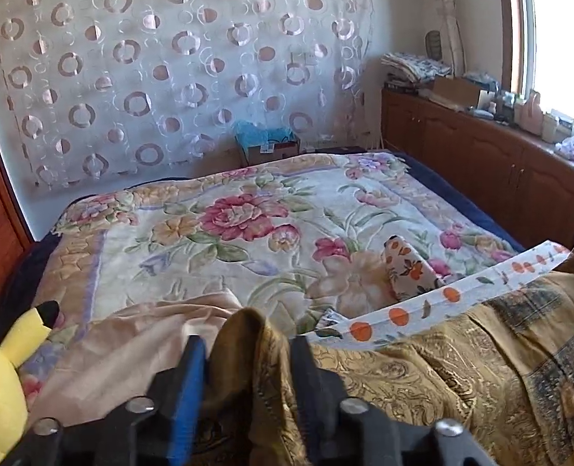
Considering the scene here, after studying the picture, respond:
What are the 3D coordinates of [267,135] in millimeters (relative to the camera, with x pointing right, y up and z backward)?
(-102, 562, -1776)

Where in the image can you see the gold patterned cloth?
(542,386)

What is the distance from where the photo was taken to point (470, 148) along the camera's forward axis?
143.6cm

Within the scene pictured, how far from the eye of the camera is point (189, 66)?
1503mm

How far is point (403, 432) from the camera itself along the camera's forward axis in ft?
0.218

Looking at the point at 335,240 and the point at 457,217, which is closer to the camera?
the point at 335,240

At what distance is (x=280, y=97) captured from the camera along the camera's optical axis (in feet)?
5.818

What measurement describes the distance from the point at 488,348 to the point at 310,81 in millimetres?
1841

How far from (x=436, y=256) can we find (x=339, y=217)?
0.973 ft

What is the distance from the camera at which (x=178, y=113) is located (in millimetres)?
1610

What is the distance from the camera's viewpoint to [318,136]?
6.353 feet

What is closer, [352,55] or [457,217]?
[457,217]

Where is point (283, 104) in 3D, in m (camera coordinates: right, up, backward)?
(-0.005, 0.766, -1.794)

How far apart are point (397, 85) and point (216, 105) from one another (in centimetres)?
116.6

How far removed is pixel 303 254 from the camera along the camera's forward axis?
767 millimetres

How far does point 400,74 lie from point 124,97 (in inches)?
63.77

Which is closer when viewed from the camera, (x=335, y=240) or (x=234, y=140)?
(x=335, y=240)

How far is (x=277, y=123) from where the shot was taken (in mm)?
1839
